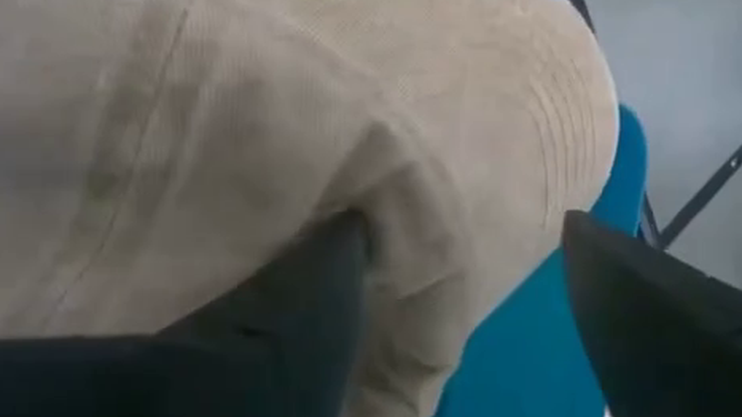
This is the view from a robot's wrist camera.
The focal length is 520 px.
To aim the TCP right at the tan hat @ x=233, y=94, is that up or down in the image? up
The tan hat @ x=233, y=94, left of the hand or right of it? left
